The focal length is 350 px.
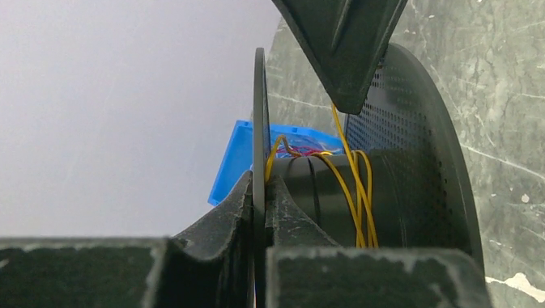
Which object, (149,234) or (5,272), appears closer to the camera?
(5,272)

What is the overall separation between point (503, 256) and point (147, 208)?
0.593 m

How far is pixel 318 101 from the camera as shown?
63.7cm

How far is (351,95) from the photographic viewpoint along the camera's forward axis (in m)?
0.176

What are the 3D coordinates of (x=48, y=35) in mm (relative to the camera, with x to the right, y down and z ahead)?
(-382, -202, 592)

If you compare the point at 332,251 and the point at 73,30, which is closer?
the point at 332,251

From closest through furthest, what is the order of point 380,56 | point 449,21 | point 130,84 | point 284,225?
point 284,225
point 380,56
point 449,21
point 130,84

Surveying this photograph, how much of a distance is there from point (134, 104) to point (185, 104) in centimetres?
10.1

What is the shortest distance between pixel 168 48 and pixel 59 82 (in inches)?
8.22

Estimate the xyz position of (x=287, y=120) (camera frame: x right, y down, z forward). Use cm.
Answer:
(3.0, -6.7, 69.7)

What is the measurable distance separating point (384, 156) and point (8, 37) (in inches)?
25.50

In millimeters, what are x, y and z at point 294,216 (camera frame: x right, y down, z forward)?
(6, 17, 97)

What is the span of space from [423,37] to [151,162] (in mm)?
536

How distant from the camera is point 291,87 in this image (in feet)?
2.367

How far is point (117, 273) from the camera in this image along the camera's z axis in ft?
0.110

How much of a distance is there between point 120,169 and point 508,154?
0.618 metres

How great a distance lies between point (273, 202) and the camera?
0.360ft

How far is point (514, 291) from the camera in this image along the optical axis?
32.3 cm

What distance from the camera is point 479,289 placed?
0.032m

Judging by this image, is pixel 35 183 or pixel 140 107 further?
pixel 140 107

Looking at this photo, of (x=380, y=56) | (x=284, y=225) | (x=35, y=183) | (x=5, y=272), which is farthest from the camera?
(x=35, y=183)

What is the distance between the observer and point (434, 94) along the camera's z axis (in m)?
0.127

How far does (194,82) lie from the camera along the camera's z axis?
2.442 ft
